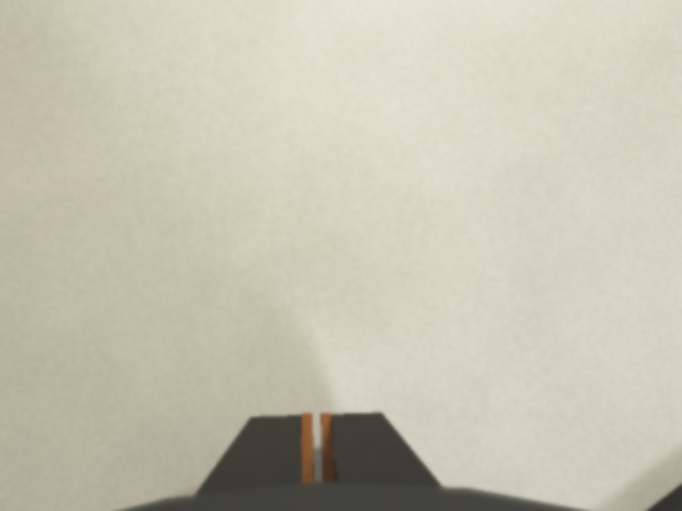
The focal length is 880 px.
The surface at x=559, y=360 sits 12.0 cm from the camera.
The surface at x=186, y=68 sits 11.8 cm from the camera.
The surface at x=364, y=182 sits 12.0 cm from the camera.
